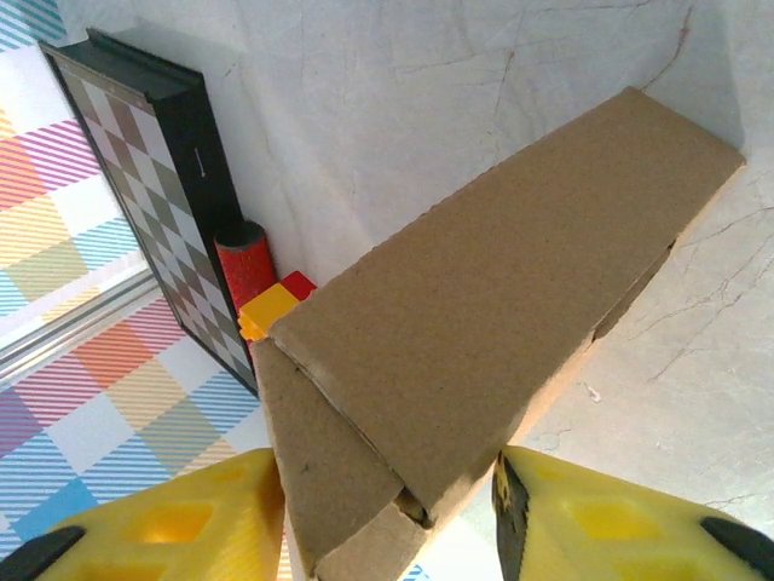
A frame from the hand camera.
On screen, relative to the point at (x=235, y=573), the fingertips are higher.
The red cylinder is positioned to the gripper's left.
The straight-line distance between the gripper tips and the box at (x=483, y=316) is 3.5 centimetres.
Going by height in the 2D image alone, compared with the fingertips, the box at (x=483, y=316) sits higher.
